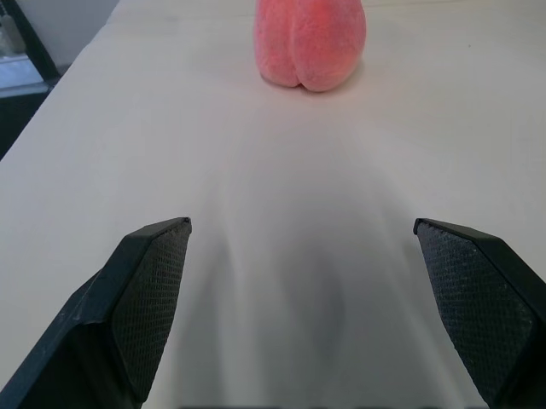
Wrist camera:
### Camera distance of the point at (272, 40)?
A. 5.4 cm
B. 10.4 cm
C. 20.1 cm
C

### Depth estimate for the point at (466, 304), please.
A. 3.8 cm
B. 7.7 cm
B

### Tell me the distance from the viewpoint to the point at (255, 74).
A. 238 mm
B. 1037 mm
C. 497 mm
A

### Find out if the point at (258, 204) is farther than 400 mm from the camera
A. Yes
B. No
B

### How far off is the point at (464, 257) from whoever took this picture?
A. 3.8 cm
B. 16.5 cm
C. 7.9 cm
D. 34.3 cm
C

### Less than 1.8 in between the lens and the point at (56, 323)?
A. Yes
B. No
B

